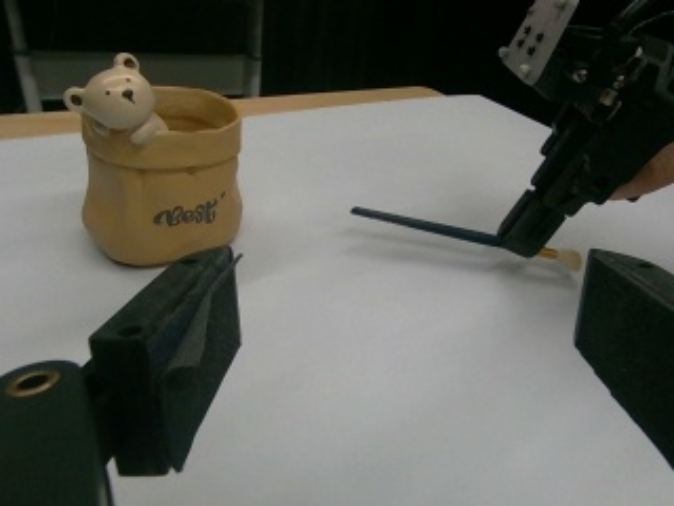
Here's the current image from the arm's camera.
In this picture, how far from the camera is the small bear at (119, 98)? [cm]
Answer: 19.9
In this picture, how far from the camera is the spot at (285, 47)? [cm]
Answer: 202.2
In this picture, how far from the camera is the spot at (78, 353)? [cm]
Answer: 20.4
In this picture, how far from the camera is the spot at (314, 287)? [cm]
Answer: 26.4
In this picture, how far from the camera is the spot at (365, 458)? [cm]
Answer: 18.3
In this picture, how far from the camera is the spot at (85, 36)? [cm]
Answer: 146.0
